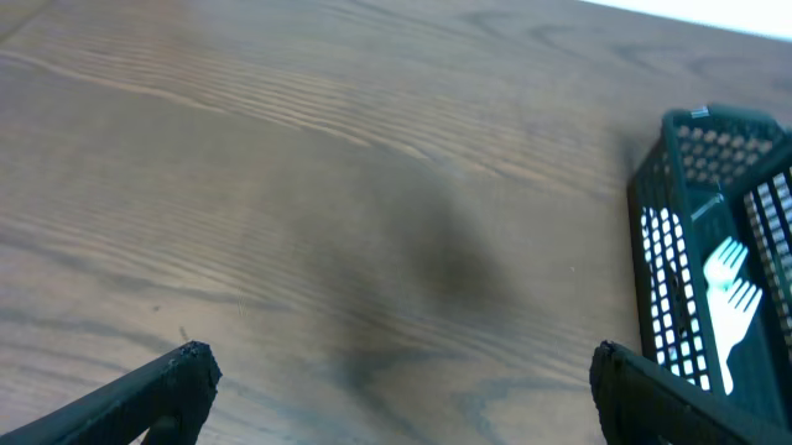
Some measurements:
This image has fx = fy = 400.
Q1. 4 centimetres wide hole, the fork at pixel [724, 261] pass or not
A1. yes

